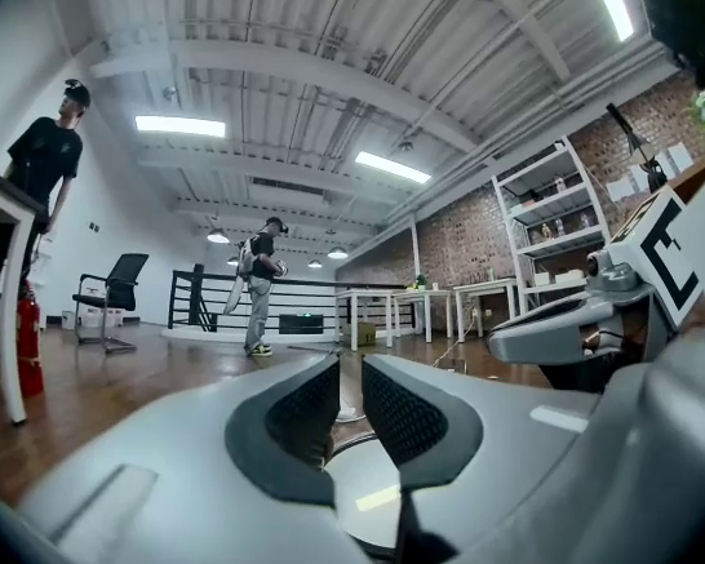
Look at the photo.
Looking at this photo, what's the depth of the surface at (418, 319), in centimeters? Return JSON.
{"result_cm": 365.3}
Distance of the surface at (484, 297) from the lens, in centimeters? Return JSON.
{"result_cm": 263.2}
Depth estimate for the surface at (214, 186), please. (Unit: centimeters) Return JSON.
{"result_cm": 330.0}
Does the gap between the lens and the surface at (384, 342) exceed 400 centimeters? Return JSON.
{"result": false}
